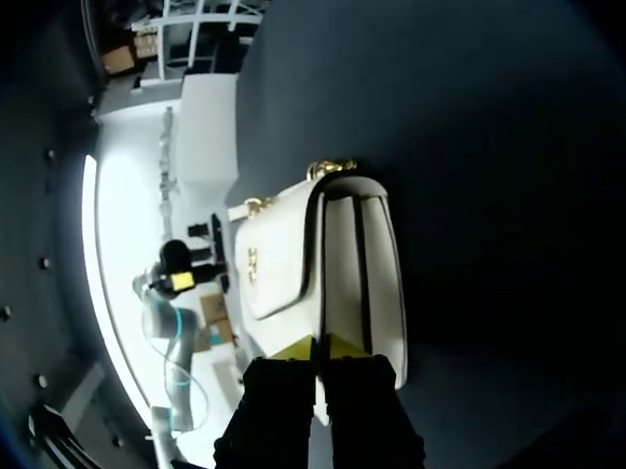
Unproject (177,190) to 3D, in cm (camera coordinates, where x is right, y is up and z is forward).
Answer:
(-129.0, 43.9, 189.3)

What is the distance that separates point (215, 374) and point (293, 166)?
3160 mm

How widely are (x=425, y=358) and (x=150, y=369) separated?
2.860 m

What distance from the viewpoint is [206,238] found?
199.2 centimetres

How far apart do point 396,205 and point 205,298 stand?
2.759 meters

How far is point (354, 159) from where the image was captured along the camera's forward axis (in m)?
0.145

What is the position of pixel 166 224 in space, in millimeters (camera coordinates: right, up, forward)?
(-1325, 108, 1780)

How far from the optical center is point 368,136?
0.130 m

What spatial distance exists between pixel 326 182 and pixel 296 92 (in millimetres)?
151

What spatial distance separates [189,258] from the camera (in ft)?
1.502

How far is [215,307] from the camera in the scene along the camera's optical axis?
8.054 feet

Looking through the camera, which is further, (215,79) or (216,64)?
(216,64)

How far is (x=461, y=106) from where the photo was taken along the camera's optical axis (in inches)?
2.90

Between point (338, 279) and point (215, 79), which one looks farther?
point (215, 79)

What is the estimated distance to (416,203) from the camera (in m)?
0.107

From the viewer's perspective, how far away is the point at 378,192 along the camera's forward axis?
126mm

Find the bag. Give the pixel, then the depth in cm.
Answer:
(318, 261), 11.2 cm

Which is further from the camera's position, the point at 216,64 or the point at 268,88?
the point at 216,64
